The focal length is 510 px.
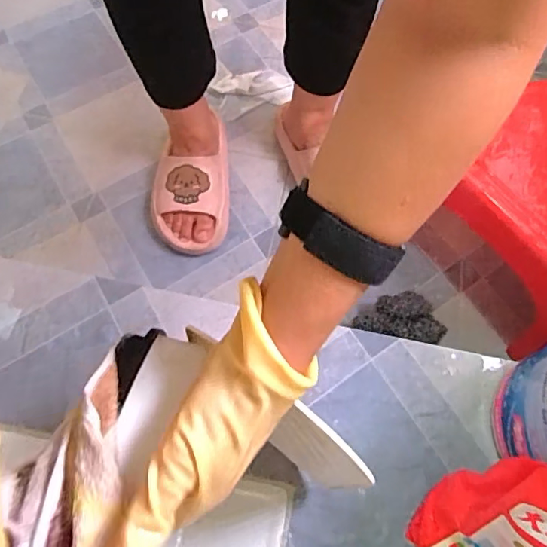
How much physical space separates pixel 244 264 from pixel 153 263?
0.140m

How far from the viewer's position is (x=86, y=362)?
1.944ft

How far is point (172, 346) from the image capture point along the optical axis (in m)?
0.376

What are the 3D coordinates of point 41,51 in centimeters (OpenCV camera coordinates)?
(-44.1, -42.8, 94.8)

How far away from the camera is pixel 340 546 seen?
0.534 metres

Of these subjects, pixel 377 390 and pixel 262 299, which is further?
pixel 377 390

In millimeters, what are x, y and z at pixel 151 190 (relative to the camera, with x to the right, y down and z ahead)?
(-192, -138, 814)

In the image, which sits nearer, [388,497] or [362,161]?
[362,161]

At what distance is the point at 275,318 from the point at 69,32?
944mm

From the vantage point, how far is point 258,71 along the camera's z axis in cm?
89.6

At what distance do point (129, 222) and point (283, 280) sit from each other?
613 mm

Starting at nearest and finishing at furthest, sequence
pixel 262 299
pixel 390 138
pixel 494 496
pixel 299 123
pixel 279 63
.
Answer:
pixel 390 138, pixel 262 299, pixel 494 496, pixel 299 123, pixel 279 63

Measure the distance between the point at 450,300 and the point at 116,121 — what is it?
0.643 metres

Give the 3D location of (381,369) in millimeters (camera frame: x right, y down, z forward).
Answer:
(124, 103, 593)

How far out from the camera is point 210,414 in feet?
0.938

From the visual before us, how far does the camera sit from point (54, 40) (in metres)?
0.959

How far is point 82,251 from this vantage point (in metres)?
0.829

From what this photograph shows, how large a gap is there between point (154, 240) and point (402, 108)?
652 mm

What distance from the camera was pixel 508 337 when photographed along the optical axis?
2.485ft

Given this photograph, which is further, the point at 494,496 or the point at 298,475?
the point at 298,475

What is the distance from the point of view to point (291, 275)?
0.873ft

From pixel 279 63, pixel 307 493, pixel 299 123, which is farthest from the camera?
pixel 279 63

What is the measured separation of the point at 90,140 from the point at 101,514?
2.397 feet
